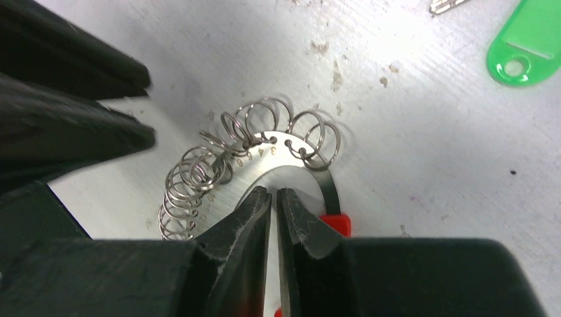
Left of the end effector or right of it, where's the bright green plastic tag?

Right, as far as I can tell.

